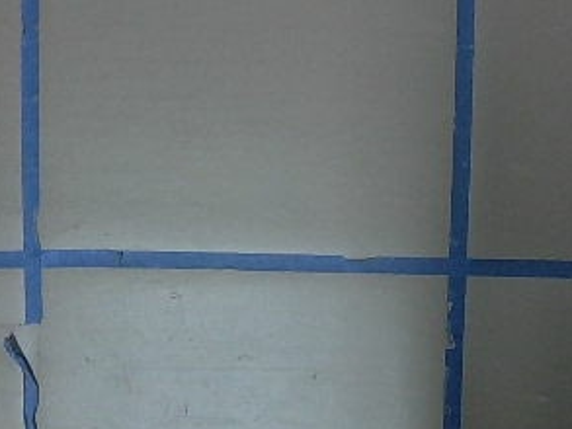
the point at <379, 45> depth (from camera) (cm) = 50.1
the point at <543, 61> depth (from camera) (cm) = 49.3
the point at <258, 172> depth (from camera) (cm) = 51.0
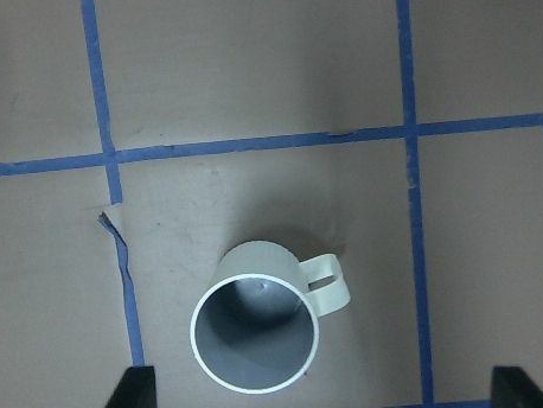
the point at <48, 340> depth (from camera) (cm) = 45.7
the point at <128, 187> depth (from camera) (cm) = 43.2
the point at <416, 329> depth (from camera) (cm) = 45.2
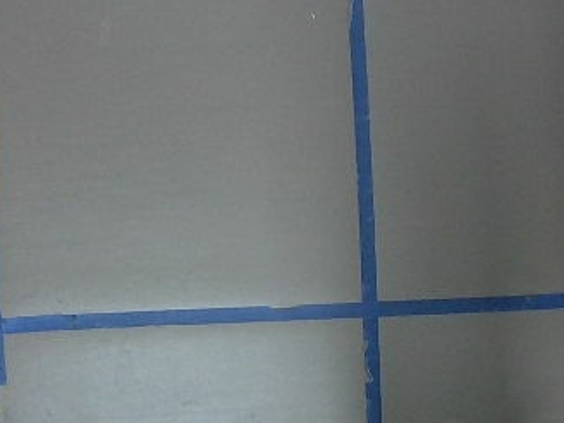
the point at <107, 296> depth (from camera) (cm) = 51.9
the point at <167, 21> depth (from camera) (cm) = 53.0
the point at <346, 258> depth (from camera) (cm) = 50.8
